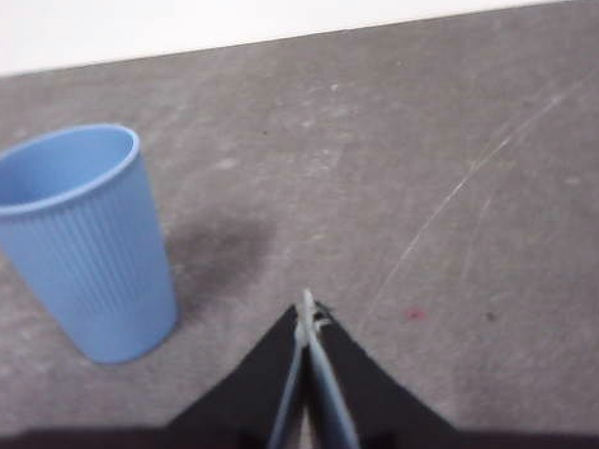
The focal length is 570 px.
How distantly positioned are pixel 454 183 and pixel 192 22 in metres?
0.482

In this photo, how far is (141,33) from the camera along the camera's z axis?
74.8 cm

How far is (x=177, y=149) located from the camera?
1.688ft

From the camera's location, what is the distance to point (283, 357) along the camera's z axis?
9.3 centimetres

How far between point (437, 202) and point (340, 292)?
99 mm

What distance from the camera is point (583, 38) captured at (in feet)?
1.773

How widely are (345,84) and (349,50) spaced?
9.8 cm

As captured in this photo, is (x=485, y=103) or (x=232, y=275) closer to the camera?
(x=232, y=275)

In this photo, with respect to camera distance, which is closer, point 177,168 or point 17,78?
point 177,168

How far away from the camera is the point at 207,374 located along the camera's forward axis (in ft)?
0.953

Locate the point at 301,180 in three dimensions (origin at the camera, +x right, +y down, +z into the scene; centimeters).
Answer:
(0.1, -3.3, 42.9)

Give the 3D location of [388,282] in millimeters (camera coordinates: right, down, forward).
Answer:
(50, 32, 319)

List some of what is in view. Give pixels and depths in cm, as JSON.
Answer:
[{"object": "cup", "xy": [80, 239], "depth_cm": 25.6}]

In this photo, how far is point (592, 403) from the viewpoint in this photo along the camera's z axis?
235 millimetres

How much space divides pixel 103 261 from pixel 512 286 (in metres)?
0.203

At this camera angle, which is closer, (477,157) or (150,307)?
(150,307)

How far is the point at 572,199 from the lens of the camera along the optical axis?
13.56 inches

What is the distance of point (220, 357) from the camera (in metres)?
0.298
